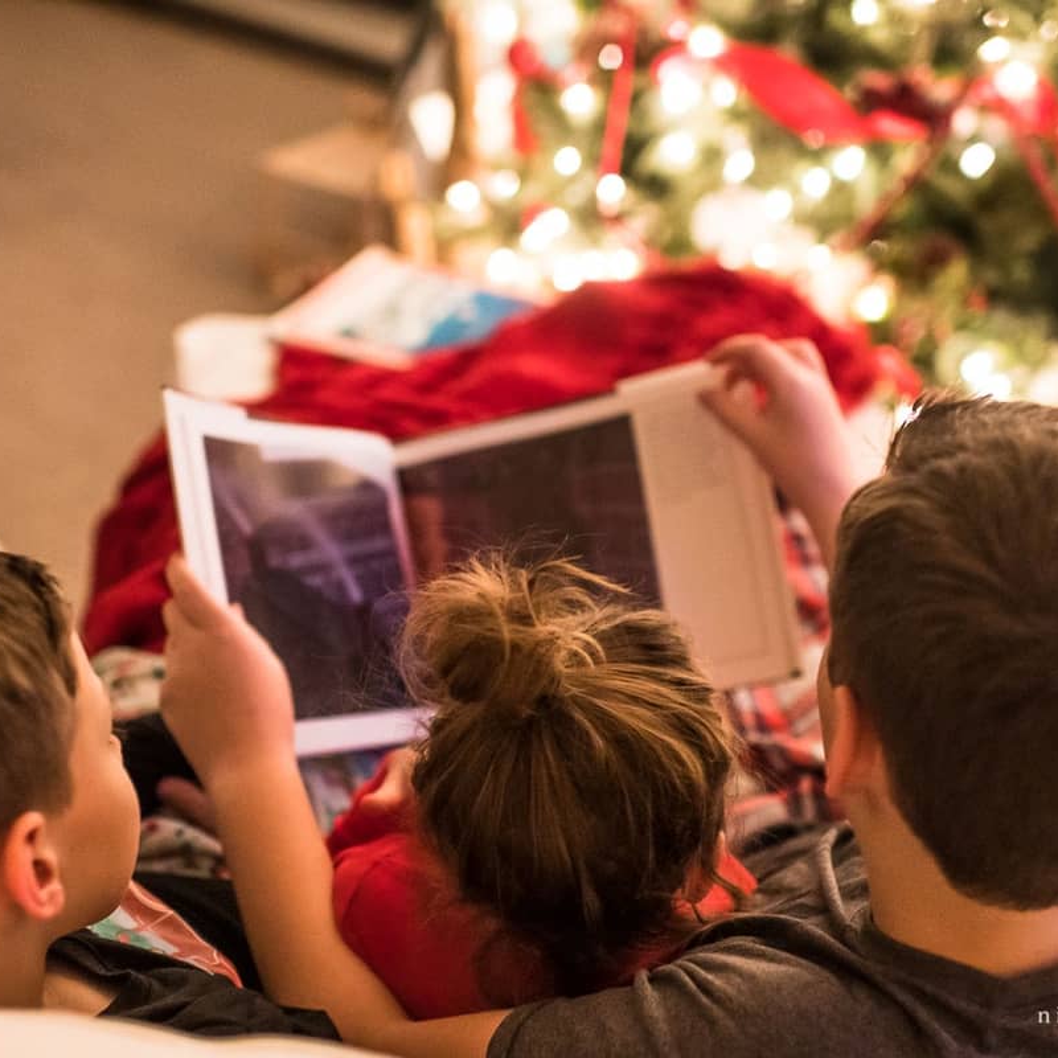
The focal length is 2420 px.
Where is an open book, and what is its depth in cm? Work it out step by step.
Position in the image: (462, 501)
Edge pixels: (185, 544), (771, 521)
Span in the image = sqrt((771 - 185)^2 + (544 - 521)^2) = 586 px
Actual span ≈ 36.9 cm
Distance = focal length * actual span / span in the image = 2420 * 36.9 / 586 = 152.4 cm
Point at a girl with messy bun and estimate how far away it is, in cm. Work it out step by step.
Position in the image: (538, 796)
Edge pixels: (470, 1009), (606, 581)
Span in the image = sqrt((606 - 470)^2 + (1009 - 581)^2) = 449 px
Actual span ≈ 22.5 cm
Distance = focal length * actual span / span in the image = 2420 * 22.5 / 449 = 121.3 cm
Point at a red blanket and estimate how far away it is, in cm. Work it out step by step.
Position in the image: (471, 394)
Edge pixels: (97, 540), (788, 292)
Span in the image = sqrt((788 - 97)^2 + (540 - 292)^2) = 734 px
Actual span ≈ 55.7 cm
Distance = focal length * actual span / span in the image = 2420 * 55.7 / 734 = 183.6 cm
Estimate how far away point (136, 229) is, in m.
2.727
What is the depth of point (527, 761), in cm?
118.8
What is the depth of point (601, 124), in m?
2.191
